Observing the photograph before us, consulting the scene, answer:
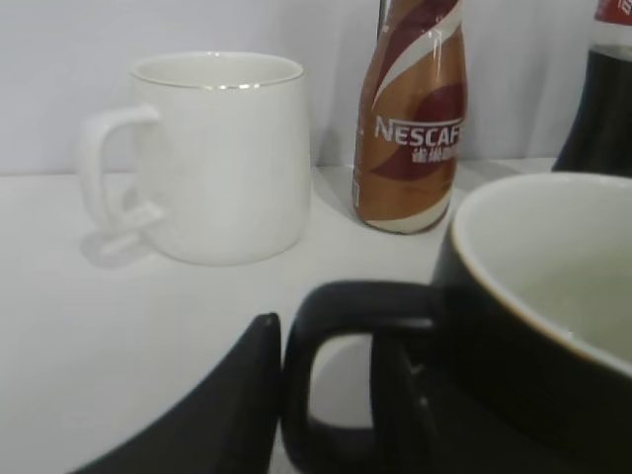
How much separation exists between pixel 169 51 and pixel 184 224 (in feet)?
0.453

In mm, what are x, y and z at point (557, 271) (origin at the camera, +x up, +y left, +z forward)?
(-14, -65, 132)

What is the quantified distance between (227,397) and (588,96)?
251 mm

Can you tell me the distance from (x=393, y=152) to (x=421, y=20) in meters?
0.064

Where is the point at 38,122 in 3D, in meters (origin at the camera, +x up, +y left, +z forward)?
(0.063, 0.178, 0.314)

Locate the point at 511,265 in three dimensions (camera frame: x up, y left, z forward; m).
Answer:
(-0.012, -0.052, 0.131)

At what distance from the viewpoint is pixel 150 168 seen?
0.732 ft

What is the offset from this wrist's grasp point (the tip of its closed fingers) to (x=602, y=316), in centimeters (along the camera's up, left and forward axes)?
(0.6, -7.4, 1.0)

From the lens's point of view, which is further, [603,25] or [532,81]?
[532,81]

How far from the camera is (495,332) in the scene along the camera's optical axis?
8.3 cm

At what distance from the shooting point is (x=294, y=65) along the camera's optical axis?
0.248 meters

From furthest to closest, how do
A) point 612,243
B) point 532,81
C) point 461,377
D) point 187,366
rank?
point 532,81
point 187,366
point 612,243
point 461,377

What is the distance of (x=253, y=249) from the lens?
23.9 cm

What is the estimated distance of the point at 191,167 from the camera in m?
0.216

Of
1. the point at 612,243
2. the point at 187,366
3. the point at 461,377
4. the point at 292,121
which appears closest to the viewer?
the point at 461,377

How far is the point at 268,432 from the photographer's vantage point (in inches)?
3.90

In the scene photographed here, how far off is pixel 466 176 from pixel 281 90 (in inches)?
7.38

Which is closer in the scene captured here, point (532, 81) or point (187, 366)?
point (187, 366)

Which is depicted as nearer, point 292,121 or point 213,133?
point 213,133

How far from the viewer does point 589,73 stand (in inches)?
9.93

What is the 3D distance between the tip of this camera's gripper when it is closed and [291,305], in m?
0.093

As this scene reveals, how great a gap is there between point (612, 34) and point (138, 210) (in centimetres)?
23.9

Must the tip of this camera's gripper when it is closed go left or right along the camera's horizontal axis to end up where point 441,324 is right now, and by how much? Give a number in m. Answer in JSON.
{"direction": "right", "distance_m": 0.023}

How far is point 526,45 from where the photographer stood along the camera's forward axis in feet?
1.153

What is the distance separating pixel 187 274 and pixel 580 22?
1.063 ft

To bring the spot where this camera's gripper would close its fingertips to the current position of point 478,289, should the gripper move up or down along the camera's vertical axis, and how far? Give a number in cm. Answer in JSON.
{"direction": "up", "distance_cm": 1.9}

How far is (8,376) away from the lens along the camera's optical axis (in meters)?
0.172
